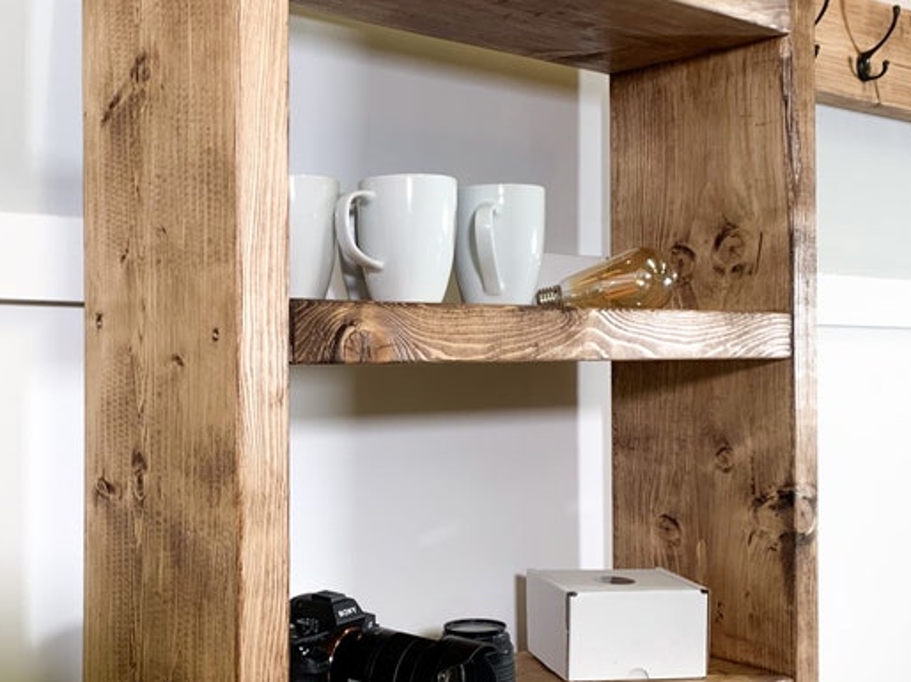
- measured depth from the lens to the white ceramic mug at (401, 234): 1.35 meters
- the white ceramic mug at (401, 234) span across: 0.10 meters
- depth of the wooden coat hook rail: 2.08 meters
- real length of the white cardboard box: 0.16 meters
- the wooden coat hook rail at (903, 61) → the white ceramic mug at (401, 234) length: 0.99 meters
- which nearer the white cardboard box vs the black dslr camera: The black dslr camera
